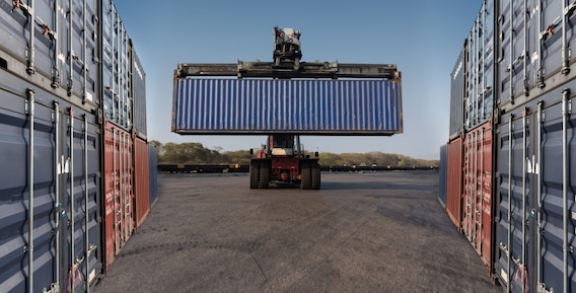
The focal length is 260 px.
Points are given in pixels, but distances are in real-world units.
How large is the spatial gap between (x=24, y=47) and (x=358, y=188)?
42.8 feet

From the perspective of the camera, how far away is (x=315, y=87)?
455 inches

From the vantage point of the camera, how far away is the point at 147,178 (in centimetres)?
708

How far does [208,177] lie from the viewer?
1933 cm

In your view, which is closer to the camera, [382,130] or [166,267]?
[166,267]

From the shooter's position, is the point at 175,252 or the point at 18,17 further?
the point at 175,252

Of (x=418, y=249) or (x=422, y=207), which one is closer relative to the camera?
(x=418, y=249)

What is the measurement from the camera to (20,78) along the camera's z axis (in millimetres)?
2229

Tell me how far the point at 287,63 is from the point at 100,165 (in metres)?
9.59

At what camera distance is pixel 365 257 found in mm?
4215

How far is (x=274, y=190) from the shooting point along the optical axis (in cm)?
1221

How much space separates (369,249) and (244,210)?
4213 millimetres

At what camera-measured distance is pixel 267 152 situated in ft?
40.2

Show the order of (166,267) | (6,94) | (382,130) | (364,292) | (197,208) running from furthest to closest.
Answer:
(382,130)
(197,208)
(166,267)
(364,292)
(6,94)

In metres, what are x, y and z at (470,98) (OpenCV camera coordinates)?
(3.63, -0.95, 4.98)

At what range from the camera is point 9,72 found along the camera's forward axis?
2.11 metres

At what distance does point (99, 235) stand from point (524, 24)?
597 cm

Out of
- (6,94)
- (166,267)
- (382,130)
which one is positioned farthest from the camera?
(382,130)

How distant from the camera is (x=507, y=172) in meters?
3.18

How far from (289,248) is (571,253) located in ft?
11.8

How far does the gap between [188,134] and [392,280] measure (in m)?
10.7

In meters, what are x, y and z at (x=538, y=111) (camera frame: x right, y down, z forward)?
(2.49, -0.35, 2.45)

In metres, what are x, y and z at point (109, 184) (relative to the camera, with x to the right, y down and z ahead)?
(-2.75, 0.58, 4.10)
